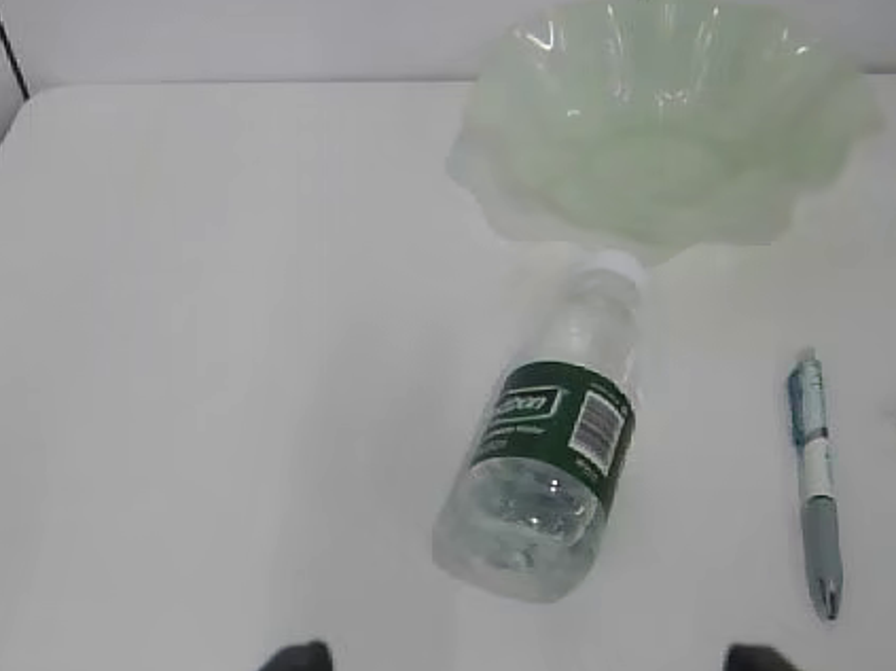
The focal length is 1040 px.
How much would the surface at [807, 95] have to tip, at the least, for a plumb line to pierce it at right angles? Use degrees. 48 degrees
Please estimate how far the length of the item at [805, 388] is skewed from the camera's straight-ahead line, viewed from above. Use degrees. 10 degrees
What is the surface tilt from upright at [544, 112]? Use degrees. 46 degrees
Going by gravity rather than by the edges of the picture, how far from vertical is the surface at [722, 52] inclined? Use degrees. 35 degrees
